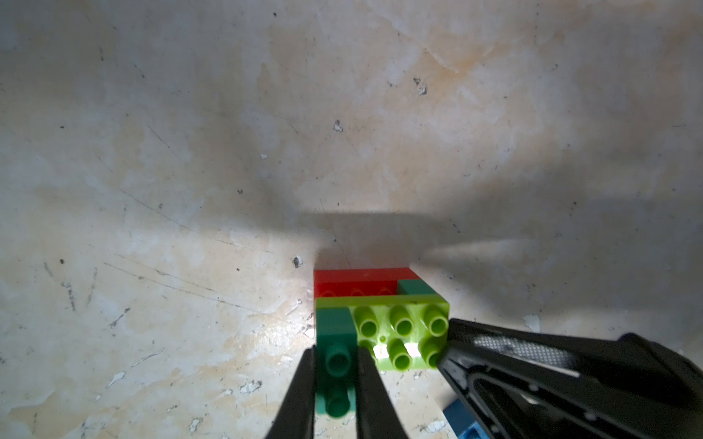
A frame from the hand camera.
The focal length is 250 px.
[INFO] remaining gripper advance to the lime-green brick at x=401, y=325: 1.7 cm
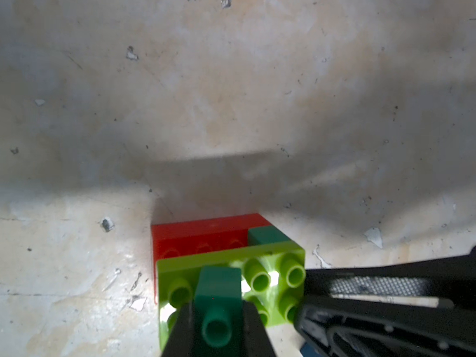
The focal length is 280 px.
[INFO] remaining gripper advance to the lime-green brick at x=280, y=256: 2.2 cm
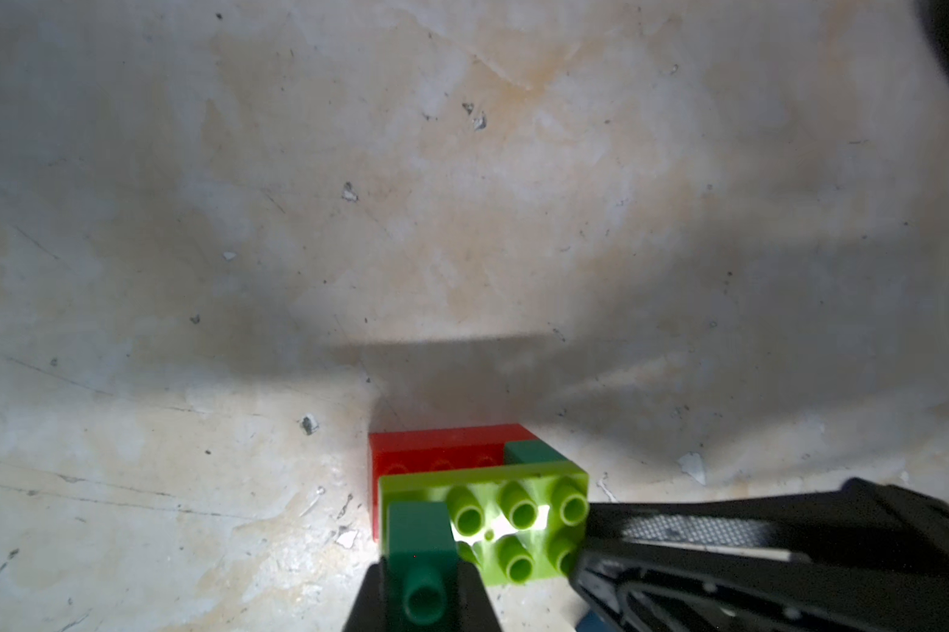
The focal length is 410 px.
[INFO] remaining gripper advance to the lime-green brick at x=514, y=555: 1.7 cm
